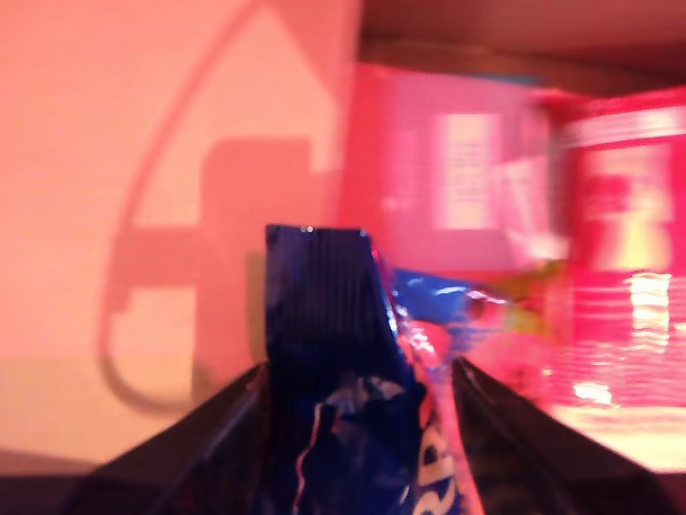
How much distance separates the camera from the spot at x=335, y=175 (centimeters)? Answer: Around 20.2 centimeters.
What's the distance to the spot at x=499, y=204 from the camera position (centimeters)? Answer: The spot at x=499, y=204 sits about 21.0 centimeters away.
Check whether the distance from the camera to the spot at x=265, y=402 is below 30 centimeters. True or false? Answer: true
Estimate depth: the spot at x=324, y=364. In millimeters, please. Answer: About 116 millimeters from the camera.
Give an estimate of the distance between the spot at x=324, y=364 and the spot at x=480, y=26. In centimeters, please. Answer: 14.8 centimeters
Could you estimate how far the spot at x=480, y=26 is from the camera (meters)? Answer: 0.196 meters, roughly.
